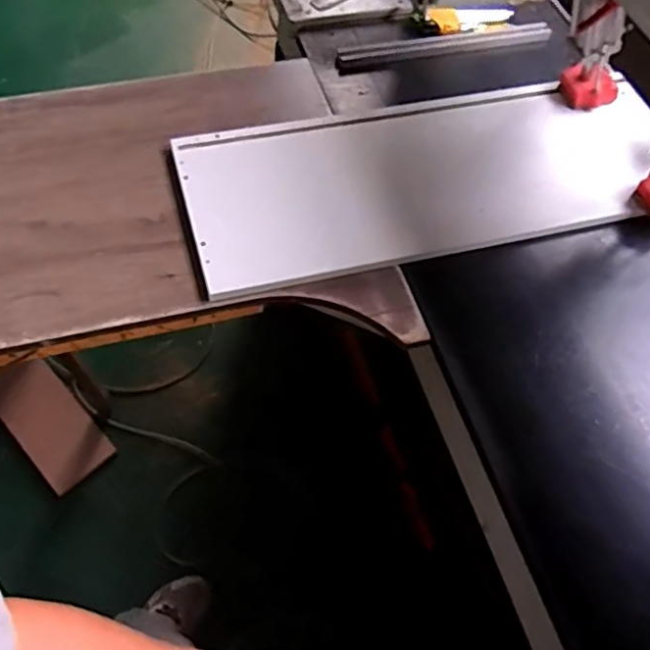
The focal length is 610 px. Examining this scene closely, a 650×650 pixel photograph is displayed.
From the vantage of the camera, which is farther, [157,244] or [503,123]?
[503,123]

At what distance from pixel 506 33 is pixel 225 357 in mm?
975

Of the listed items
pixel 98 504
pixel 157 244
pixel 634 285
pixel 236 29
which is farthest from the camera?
pixel 236 29

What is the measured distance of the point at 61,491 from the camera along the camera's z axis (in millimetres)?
1451

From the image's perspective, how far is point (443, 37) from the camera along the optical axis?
1190 mm

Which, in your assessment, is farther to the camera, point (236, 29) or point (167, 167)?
point (236, 29)

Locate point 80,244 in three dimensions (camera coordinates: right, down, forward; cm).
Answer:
(-35.2, -11.6, 85.8)

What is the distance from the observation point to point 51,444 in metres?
1.475

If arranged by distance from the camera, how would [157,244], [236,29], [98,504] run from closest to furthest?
[157,244], [98,504], [236,29]

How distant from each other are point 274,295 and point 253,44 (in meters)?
1.887

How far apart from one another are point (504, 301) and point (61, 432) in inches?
44.38

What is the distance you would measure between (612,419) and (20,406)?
4.284 feet

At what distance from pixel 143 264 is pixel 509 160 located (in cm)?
60.9

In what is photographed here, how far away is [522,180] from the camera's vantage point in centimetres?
100.3

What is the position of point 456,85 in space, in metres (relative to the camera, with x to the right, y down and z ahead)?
(0.245, -0.451, 1.169)

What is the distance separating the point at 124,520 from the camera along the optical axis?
1456 millimetres

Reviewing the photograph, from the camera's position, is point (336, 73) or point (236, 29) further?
point (236, 29)

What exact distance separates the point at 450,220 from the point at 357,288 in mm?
207

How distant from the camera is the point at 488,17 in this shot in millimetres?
1226

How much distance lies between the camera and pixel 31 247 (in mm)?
850

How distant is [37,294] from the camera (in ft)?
2.661

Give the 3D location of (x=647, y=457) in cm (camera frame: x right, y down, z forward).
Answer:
(40.4, 16.6, 80.8)

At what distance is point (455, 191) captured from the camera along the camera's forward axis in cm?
98.6
